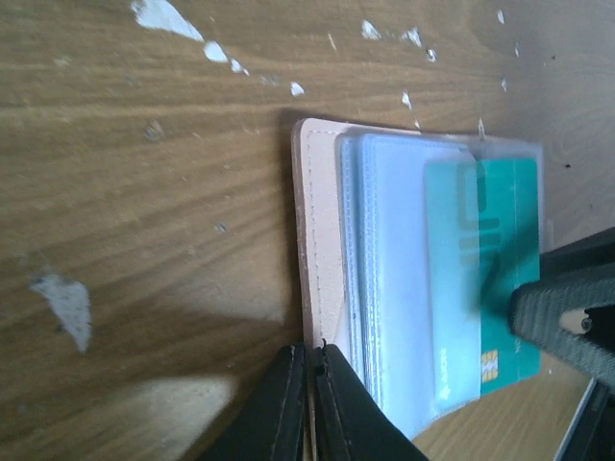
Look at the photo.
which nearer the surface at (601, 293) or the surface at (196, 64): surface at (196, 64)
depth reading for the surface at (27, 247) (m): 0.062
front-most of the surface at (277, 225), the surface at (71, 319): surface at (71, 319)
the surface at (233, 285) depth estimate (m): 0.087
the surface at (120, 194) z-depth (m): 0.071
